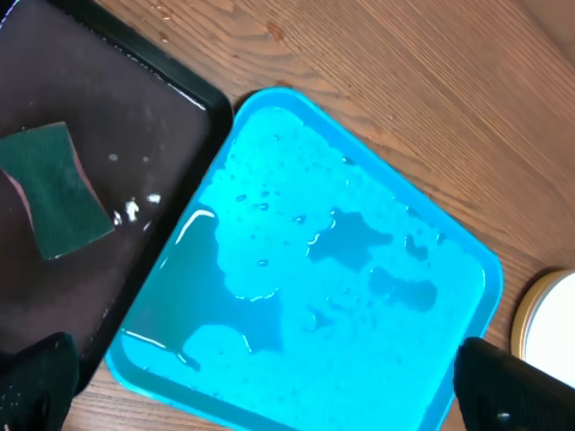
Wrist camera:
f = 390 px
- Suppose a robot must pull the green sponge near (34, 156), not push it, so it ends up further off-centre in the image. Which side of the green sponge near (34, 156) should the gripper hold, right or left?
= left
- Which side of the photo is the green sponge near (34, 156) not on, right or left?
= right
